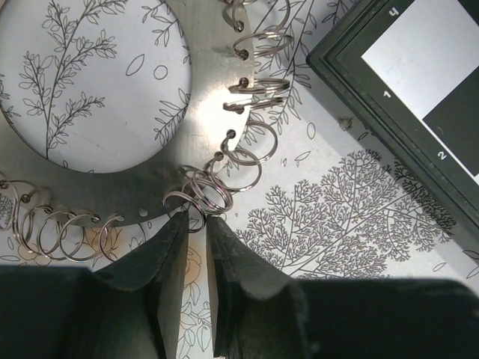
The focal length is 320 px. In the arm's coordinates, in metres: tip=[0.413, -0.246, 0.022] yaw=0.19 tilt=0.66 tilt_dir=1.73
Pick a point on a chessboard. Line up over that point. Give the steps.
Chessboard: at (415, 57)
Spot straight below the gripper: (194, 217)
Gap right in the picture ≈ 0.083 m
Gap up in the picture ≈ 0.071 m
Picture right, in the arm's axes = (cos(yaw), sin(yaw)) = (cos(0.19), sin(0.19)) = (0.982, 0.189)
Picture up, in the arm's axes = (-sin(yaw), cos(yaw)) = (-0.189, 0.982)
Move = gap right * picture right + gap up * picture up = 0.083 * (0.982, 0.189) + 0.071 * (-0.189, 0.982) = (0.068, 0.085) m
Target = tip + move = (0.413, -0.246) + (0.068, 0.085) = (0.481, -0.161) m
Distance to move = sqrt(0.068^2 + 0.085^2) = 0.109 m
Lined up to begin with (within 0.02 m)? 0.109 >= 0.02, so no
